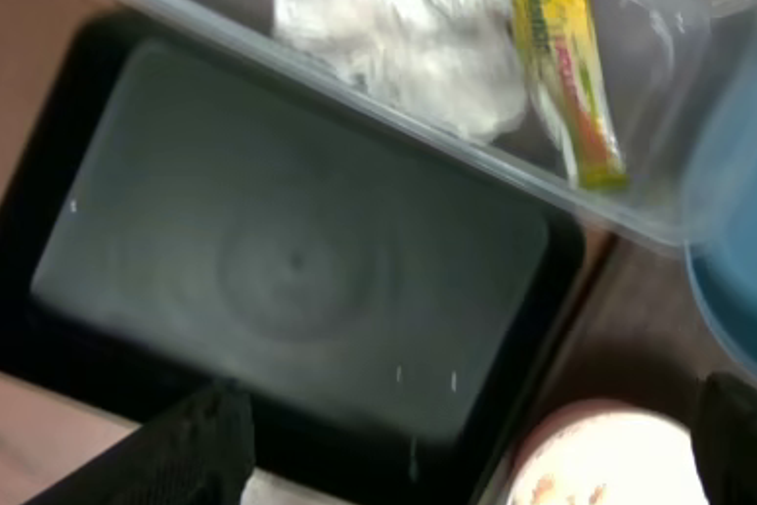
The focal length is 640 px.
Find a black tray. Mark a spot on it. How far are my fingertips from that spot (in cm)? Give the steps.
Where the fingertips would meet: pixel (459, 408), depth ≈ 9.5 cm
Black tray: pixel (190, 149), depth ≈ 34.2 cm
Ahead = object depth − fingertip depth = 34.2 − 9.5 = 24.7 cm
Right of the fingertips ≈ -14.8 cm
Down from the fingertips ≈ -5.2 cm
Straight-line distance = √(ahead² + right² + down²) = √(24.7² + (-14.8)² + (-5.2)²) = 29.3 cm
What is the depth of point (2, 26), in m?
0.332
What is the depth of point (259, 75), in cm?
34.0
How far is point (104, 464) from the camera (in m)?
0.068
